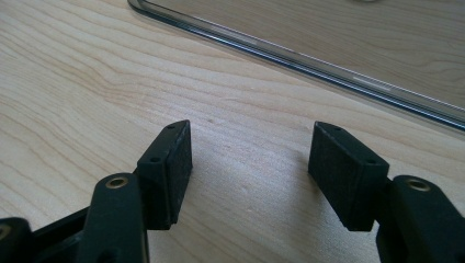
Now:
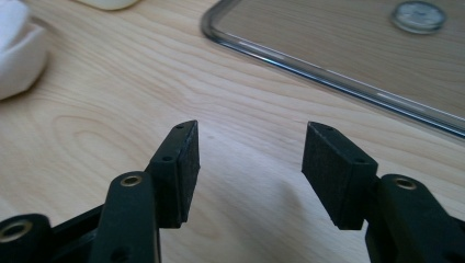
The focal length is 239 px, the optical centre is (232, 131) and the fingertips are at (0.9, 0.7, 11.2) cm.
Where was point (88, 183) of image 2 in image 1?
out of view
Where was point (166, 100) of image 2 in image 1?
[80, 82]
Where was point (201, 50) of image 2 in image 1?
[127, 24]
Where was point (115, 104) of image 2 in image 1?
[18, 89]
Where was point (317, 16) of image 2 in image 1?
out of view
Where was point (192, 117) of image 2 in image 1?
[110, 101]
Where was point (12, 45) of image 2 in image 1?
out of view
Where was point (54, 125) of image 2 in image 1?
out of view
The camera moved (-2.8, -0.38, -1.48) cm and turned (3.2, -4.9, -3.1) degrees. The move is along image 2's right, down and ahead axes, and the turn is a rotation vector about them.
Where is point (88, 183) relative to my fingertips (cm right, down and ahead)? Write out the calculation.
Same point in image 1: out of view, so can't triangulate
Depth ≈ 12.4 cm
Right of the camera = (x − centre x) × depth ÷ focal length = (88 − 232) × 12.4 ÷ 239 = -7.5 cm
Down from the camera = (y − centre y) × depth ÷ focal length = (183 − 131) × 12.4 ÷ 239 = 2.7 cm
Offset = (right, down, depth) − fingertips = (-7.5, 2.7, 12.4) − (0.9, 0.7, 11.2) = (-8.4, 2.0, 1.2) cm
Between the fingers? no
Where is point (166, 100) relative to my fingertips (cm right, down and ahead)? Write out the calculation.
Same point in image 1: (80, 82)
Lens distortion: small
With the camera's turn undone = (80, 82) rotated by (-3.2, 4.9, 3.1) degrees = (111, 91)
Parallax in x = 111 − 166 = -55 px
Pixels from centre = 111 − 232 = -121 px
Depth = (focal length × move right − pixels from centre × move ahead) ÷ parallax = (239 × (-2.8) − (-121) × (-1.48)) ÷ (-55) = (-669.2 − 179.08) ÷ (-55) = -848.28 ÷ (-55) = 15.4 cm
Right of the camera = (x − centre x) × depth ÷ focal length = (166 − 232) × 15.4 ÷ 239 = -4.3 cm
Down from the camera = (y − centre y) × depth ÷ focal length = (100 − 131) × 15.4 ÷ 239 = -2.0 cm
Offset = (right, down, depth) − fingertips = (-4.3, -2.0, 15.4) − (0.9, 0.7, 11.2) = (-5.2, -2.7, 4.2) cm
Between the fingers? no
